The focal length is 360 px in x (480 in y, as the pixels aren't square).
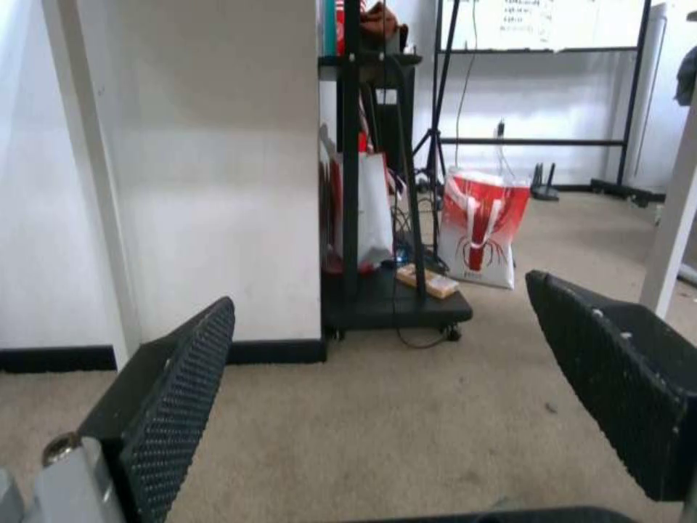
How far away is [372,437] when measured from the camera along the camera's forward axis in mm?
684

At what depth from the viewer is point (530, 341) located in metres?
0.98

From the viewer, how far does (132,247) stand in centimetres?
78.2

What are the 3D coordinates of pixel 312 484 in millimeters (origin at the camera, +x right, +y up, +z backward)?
(-61, -272, -594)

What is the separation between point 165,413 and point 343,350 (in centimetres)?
87.0

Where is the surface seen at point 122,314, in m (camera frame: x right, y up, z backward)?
(-0.480, -0.072, -0.741)

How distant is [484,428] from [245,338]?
55.7 centimetres

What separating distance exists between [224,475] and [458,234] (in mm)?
977

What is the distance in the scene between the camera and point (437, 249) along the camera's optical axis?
1.35 meters

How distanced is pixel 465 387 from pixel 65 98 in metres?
0.91

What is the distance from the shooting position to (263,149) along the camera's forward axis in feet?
2.48

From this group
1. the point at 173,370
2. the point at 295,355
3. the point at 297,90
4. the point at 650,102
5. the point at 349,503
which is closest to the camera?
the point at 173,370

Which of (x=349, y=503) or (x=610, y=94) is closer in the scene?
(x=349, y=503)

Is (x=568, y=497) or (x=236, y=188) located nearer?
(x=568, y=497)

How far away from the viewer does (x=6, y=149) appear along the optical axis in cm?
71.5

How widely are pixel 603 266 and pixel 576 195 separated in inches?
63.97

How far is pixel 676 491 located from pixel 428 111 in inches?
109.60

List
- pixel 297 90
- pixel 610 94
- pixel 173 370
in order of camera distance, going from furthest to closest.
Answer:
pixel 610 94 → pixel 297 90 → pixel 173 370

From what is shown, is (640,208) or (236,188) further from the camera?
(640,208)

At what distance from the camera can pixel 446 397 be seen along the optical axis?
0.79 metres

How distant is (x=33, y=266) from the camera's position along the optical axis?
77.9 centimetres

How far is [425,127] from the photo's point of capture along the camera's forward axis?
105.36 inches

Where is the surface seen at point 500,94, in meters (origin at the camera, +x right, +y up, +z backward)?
(1.172, 1.012, -2.708)
